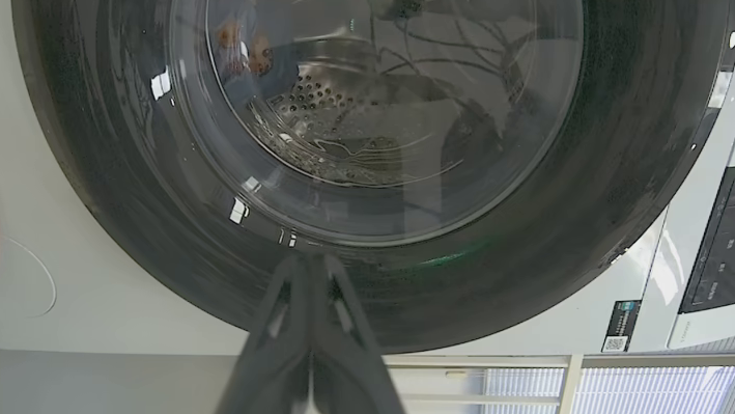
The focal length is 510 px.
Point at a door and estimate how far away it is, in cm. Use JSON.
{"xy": [95, 78], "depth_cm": 32.8}
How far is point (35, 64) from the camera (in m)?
0.325
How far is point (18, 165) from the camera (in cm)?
41.1
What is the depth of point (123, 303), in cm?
47.7
